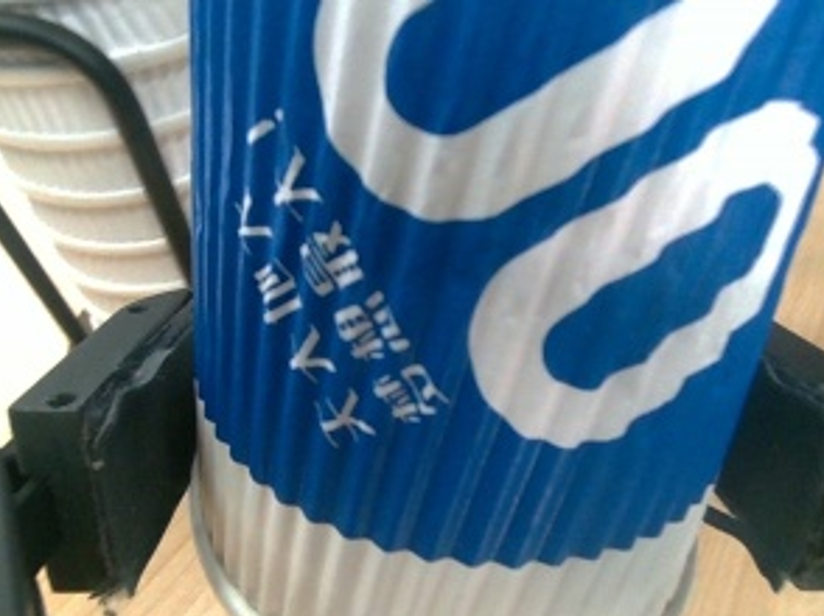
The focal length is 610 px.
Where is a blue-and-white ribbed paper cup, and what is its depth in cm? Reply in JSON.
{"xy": [505, 175], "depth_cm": 4.9}
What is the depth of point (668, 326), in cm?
5.4
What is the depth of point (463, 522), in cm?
6.2
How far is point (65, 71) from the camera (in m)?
0.122
